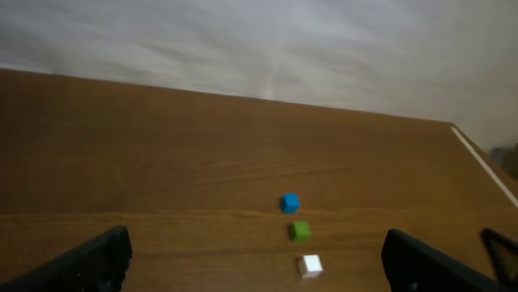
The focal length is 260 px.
1. Is the flat-faced green cube at [299, 229] past the 0.18 metres mark from the gripper's fingertips when measured in a straight line? Format: JSON
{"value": true}
2. How must the flat-faced green cube at [299, 229] translate in the camera frame (left/right, up/down, forward/back) to arrive where the blue cube at [290, 205] is? Report lengths in m. Use signs: + is right and up and forward. Format: JSON
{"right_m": -0.011, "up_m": 0.034, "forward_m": 0.040}
